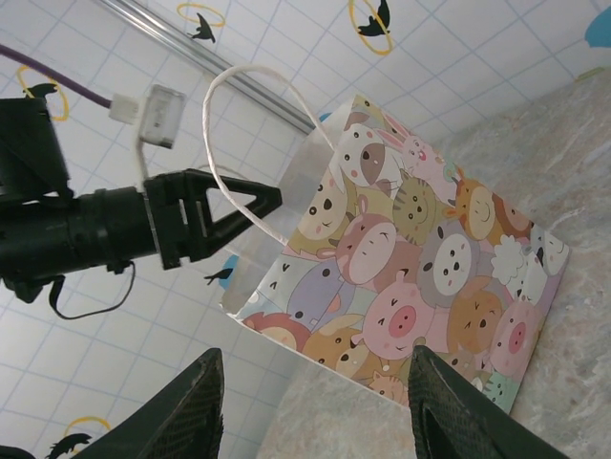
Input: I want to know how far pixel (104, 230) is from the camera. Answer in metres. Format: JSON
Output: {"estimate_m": 0.268}
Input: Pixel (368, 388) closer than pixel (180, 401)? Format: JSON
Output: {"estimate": false}
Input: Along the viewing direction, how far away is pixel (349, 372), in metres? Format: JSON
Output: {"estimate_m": 0.275}
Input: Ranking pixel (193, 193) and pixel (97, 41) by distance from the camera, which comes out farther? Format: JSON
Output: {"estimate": "pixel (97, 41)"}
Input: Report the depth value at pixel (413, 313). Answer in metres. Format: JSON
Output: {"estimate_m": 0.288}
